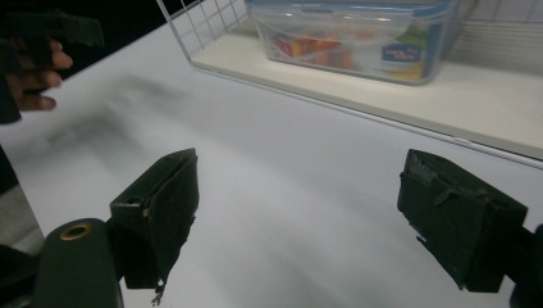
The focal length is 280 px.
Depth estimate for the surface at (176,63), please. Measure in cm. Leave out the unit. 42.2
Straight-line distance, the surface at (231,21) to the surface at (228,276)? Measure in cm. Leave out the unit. 42.7
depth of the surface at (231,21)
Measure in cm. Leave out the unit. 47.4
